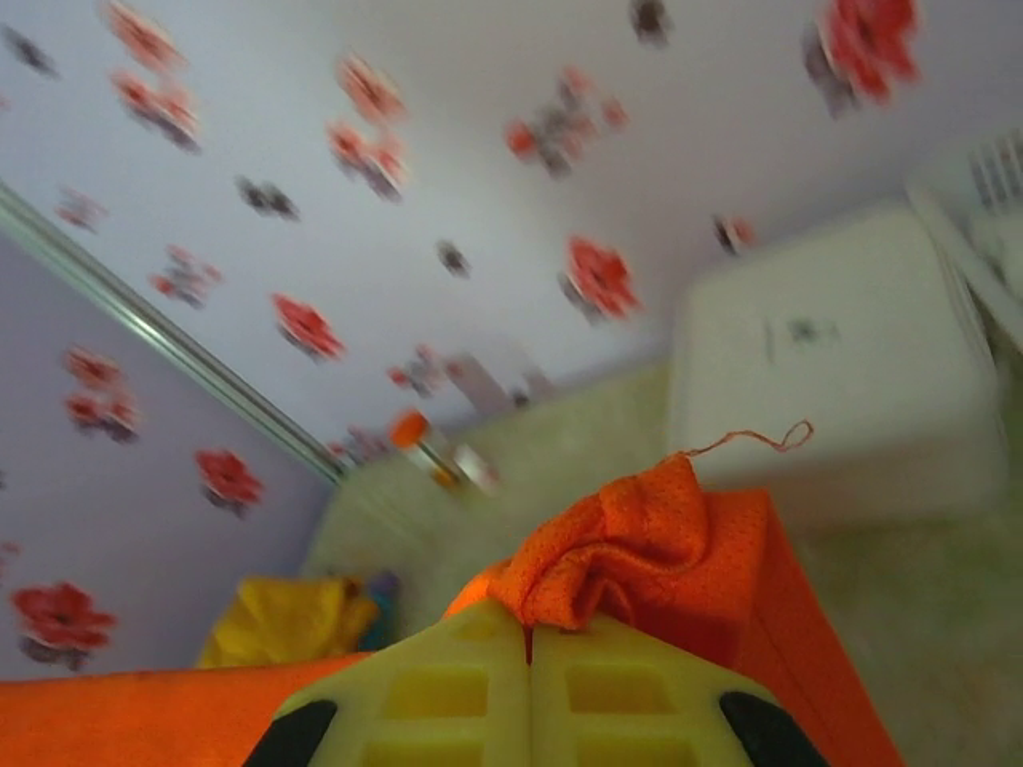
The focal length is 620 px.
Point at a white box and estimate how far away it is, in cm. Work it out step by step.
Position in the image: (823, 376)
Edges: (669, 394), (988, 347)
Apparent size = sqrt((988 - 669)**2 + (394 - 347)**2) = 322 px
Physical size ~ 23.2 cm
Depth = focal length * physical size / apparent size = 620 * 23.2 / 322 = 44.7 cm
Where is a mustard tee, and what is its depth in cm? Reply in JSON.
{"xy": [296, 620], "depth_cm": 72.2}
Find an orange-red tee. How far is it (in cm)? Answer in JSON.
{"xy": [632, 552], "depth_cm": 8.6}
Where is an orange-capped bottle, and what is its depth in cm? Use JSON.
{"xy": [411, 432], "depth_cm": 78.0}
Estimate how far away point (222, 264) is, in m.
0.83
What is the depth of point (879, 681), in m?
0.39
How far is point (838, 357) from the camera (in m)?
0.47
